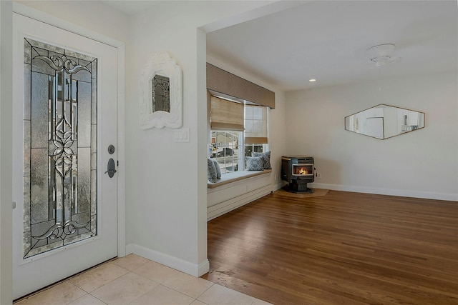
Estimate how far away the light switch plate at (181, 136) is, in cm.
225.8
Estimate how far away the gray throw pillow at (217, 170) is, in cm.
419.5
